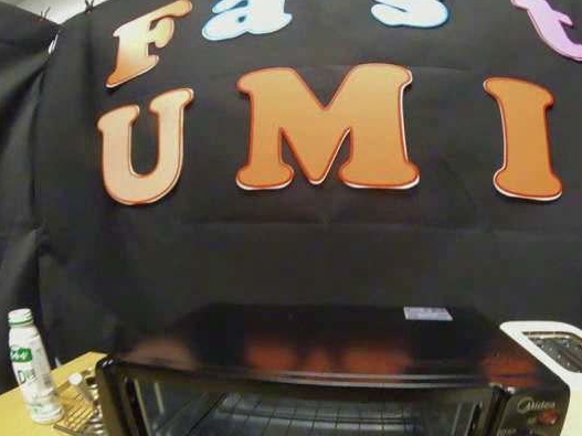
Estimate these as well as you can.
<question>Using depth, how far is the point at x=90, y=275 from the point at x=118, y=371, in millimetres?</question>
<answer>712 millimetres</answer>
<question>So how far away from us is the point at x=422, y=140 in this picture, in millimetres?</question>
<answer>633 millimetres</answer>
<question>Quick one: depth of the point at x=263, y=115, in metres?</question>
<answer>0.714 metres</answer>
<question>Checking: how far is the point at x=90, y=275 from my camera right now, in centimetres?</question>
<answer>79.8 centimetres</answer>
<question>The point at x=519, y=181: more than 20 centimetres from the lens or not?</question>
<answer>Yes</answer>
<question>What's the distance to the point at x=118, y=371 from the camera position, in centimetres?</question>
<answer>20.0 centimetres</answer>
